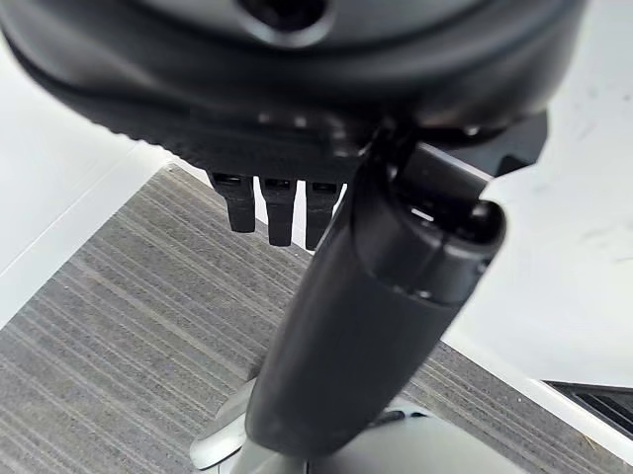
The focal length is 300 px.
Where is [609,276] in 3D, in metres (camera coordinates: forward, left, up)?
(0.246, -0.234, -0.024)

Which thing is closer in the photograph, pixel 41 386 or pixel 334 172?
pixel 334 172

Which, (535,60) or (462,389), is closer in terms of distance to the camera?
(535,60)

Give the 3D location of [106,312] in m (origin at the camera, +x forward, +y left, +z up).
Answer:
(0.579, 0.433, -0.126)

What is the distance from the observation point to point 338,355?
7.0cm

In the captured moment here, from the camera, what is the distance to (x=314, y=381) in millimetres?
76

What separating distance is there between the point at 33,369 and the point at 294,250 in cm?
52.6

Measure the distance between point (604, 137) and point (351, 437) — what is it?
19.5 cm

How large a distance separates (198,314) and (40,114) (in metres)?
0.399

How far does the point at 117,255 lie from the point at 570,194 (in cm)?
72.4

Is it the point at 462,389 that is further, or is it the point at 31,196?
the point at 462,389

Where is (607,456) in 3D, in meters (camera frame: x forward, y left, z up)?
(0.648, -0.627, -0.471)

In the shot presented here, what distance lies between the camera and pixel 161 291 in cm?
60.4

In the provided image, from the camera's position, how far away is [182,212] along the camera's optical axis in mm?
653

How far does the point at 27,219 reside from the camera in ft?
1.557

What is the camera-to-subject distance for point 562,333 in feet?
1.233

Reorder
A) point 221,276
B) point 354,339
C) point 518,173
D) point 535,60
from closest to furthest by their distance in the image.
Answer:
1. point 535,60
2. point 354,339
3. point 518,173
4. point 221,276

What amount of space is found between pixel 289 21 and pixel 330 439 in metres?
0.095

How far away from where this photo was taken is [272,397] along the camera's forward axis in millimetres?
86

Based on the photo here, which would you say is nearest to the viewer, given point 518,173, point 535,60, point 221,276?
point 535,60

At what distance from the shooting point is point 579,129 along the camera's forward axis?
16.1cm

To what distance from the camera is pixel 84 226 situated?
1.919 feet

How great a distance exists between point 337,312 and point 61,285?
0.733 metres
